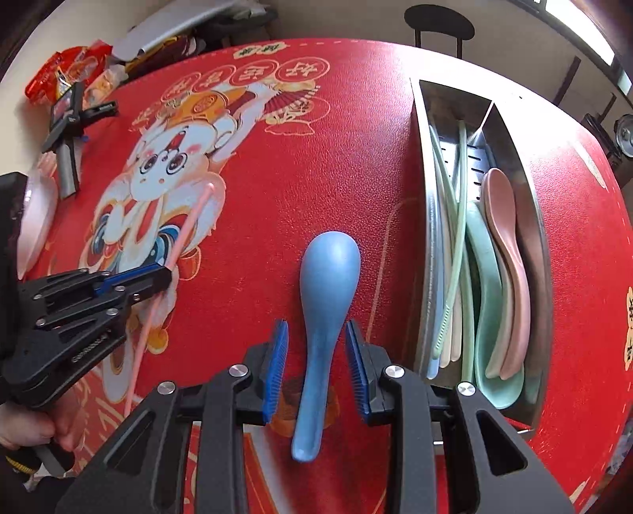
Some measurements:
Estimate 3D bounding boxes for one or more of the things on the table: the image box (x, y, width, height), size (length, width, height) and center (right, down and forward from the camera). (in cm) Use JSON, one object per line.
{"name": "blue spoon", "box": [292, 232, 68, 230], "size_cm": [13.7, 3.3, 2.2], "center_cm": [-0.1, 5.2, 13.3]}

